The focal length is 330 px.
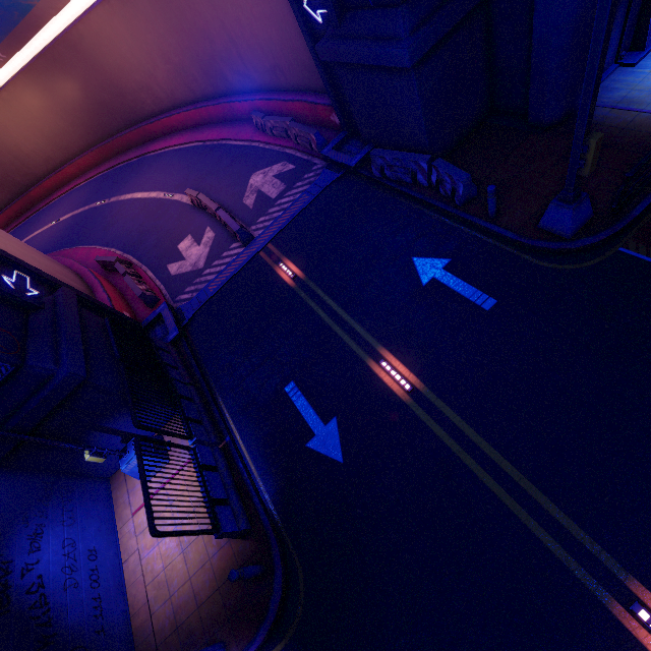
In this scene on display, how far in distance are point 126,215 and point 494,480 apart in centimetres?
2610

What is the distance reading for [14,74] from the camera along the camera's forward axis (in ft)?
85.1

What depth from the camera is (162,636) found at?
805cm

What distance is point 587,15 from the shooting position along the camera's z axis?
26.4 feet

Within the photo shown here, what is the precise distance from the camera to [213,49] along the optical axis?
1800 centimetres

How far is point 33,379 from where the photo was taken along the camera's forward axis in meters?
8.24

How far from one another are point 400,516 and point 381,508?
1.43 ft

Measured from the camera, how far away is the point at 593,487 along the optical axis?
6055 mm

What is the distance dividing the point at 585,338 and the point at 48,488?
14.7m

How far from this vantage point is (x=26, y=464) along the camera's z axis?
9.31 m

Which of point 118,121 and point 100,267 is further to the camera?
point 118,121

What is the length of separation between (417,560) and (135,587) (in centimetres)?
787

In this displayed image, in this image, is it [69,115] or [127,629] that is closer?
[127,629]

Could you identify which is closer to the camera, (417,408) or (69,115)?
(417,408)

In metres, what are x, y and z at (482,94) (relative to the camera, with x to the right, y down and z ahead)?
(5.22, -7.69, 10.82)

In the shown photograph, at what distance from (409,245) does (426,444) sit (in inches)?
242

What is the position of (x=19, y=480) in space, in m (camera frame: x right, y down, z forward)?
(-8.50, 4.32, 9.05)

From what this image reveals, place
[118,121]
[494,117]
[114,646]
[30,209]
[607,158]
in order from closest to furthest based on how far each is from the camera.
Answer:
[114,646], [607,158], [494,117], [118,121], [30,209]

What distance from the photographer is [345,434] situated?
28.2 feet

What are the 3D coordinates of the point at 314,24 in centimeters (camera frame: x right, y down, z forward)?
(-37, -1040, 1127)

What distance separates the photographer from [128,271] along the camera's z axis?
1694 cm

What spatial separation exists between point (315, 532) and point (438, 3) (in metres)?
13.6

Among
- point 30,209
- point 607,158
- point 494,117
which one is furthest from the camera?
point 30,209
